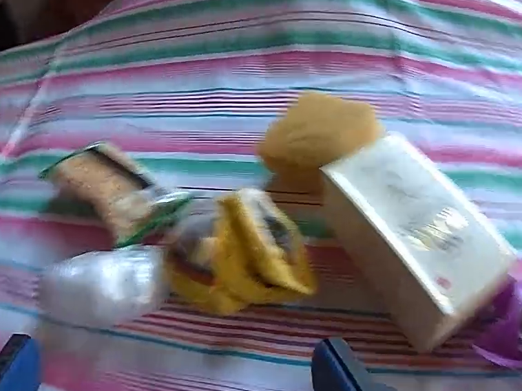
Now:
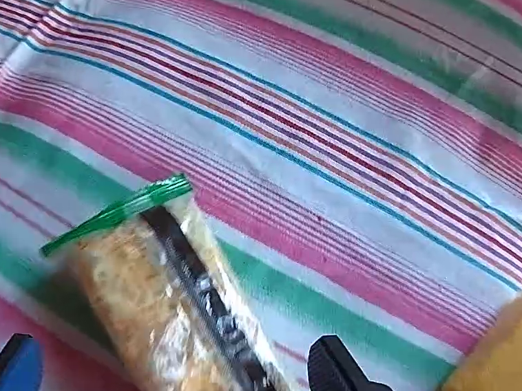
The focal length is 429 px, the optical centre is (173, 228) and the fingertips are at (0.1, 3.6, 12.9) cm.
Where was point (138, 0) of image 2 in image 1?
[71, 86]
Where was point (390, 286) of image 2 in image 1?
[226, 143]
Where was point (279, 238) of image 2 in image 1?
[159, 146]
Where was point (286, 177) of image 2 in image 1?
[158, 125]
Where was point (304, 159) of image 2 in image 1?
[166, 114]
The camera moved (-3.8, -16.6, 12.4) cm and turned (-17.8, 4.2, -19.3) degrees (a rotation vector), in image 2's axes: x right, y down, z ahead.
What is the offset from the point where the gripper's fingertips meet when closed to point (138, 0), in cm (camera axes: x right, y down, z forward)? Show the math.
Match in image 1: (71, 86)
Lens distortion: noticeable, but triangulation still works here
Without the rotation = (71, 86) rotated by (17.8, -4.2, 19.3) degrees = (104, -127)
Parallax in y = -127 - 0 = -127 px
Pixels from centre = -127 - 228 = -355 px
Depth = (focal length * move down - pixels from centre * move ahead) / parallax = (429 * (-16.6) - (-355) * 12.4) / (-127) = (-7121.4 - (-4402)) / (-127) = -2719.4 / (-127) = 21.4 cm
Right of the camera ~ -2.0 cm
Down from the camera ~ -12.7 cm
From the fingertips = (right, down, depth) - fingertips = (-2.0, -12.7, 21.4) - (0.1, 3.6, 12.9) = (-2.1, -16.3, 8.5) cm
Would the fingertips close on that exact spot? no
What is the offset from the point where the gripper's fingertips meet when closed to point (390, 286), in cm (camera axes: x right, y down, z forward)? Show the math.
Match in image 1: (226, 143)
Lens distortion: noticeable, but triangulation still works here
Without the rotation = (226, 143) rotated by (17.8, -4.2, 19.3) degrees = (250, 15)
Parallax in y = 15 - 286 = -271 px
Pixels from centre = 15 - 228 = -213 px
Depth = (focal length * move down - pixels from centre * move ahead) / parallax = (429 * (-16.6) - (-213) * 12.4) / (-271) = (-7121.4 - (-2641.2)) / (-271) = -4480.2 / (-271) = 16.5 cm
Right of the camera ~ 9.3 cm
Down from the camera ~ 2.5 cm
From the fingertips = (right, down, depth) - fingertips = (9.3, 2.5, 16.5) - (0.1, 3.6, 12.9) = (9.2, -1.1, 3.6) cm
Would the fingertips close on that exact spot? no
